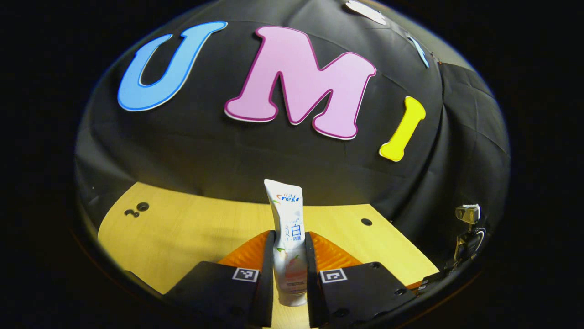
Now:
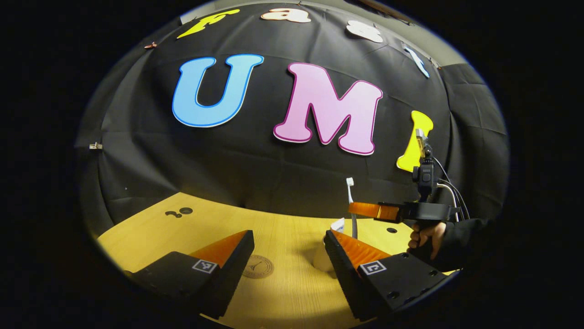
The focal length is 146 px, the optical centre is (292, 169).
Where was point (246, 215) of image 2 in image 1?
[204, 205]
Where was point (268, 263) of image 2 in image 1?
hidden
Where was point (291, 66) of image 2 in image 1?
[260, 29]
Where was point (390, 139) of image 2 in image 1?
[376, 123]
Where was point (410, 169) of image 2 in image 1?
[393, 158]
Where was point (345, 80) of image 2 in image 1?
[331, 49]
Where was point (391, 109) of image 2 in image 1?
[383, 90]
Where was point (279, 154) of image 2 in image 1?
[234, 136]
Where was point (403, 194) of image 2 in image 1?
[382, 183]
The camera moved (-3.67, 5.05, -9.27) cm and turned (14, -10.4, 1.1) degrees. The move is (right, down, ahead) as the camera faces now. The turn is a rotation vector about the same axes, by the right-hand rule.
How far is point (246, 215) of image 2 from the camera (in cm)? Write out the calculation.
In image 1: (204, 205)
Lens distortion: too large to triangulate
Depth ≈ 49.3 cm
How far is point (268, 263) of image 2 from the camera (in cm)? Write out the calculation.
In image 1: hidden, so can't triangulate
Depth ≈ 28.6 cm
